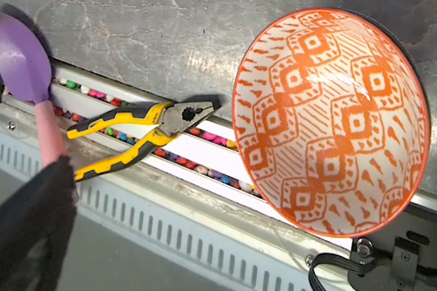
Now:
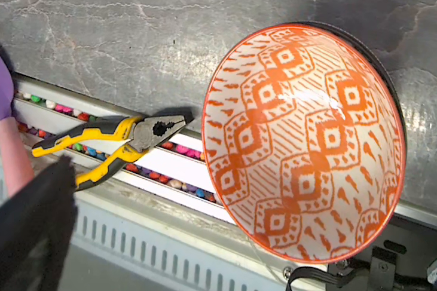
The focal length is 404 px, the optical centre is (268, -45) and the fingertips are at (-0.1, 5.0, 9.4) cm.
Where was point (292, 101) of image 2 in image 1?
[318, 87]
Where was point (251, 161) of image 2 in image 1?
[278, 142]
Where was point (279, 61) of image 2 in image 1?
[306, 46]
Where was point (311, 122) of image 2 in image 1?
[336, 107]
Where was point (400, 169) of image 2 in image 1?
[424, 148]
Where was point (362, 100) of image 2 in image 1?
[387, 86]
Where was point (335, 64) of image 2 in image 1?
[361, 50]
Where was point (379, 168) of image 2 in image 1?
[403, 150]
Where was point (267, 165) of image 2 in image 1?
[293, 146]
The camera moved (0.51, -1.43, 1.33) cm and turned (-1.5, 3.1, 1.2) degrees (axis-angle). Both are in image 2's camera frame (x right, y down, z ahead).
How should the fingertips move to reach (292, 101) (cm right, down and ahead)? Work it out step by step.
Same point in image 1: (318, 87)
Lens distortion: small
Without the rotation = (318, 87) rotated by (1.5, -3.1, -1.2) degrees = (298, 74)
Shift in y = 74 - 101 = -27 px
Pixels from centre = 74 - (-45) = 119 px
Depth = (focal length * move down - pixels from centre * move ahead) / shift = (404 * (-1.43) - 119 * 1.33) / (-27) = (-577.72 - 158.27) / (-27) = -735.99 / (-27) = 27.3 cm
Right of the camera ≈ 1.6 cm
Down from the camera ≈ 9.3 cm
Offset = (right, down, depth) - fingertips = (1.6, 9.3, 27.3) - (-0.1, 5.0, 9.4) = (1.7, 4.3, 17.9) cm
Between the fingers? no
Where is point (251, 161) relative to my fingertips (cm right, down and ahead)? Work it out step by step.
Same point in image 1: (278, 142)
Lens distortion: small
Without the rotation = (278, 142) rotated by (1.5, -3.1, -1.2) degrees = (260, 129)
Shift in y = 129 - 161 = -32 px
Pixels from centre = 129 - (-45) = 174 px
Depth = (focal length * move down - pixels from centre * move ahead) / shift = (404 * (-1.43) - 174 * 1.33) / (-32) = (-577.72 - 231.42) / (-32) = -809.14 / (-32) = 25.3 cm
Right of the camera ≈ -1.1 cm
Down from the camera ≈ 12.1 cm
Offset = (right, down, depth) - fingertips = (-1.1, 12.1, 25.3) - (-0.1, 5.0, 9.4) = (-1.0, 7.1, 15.9) cm
Between the fingers? no
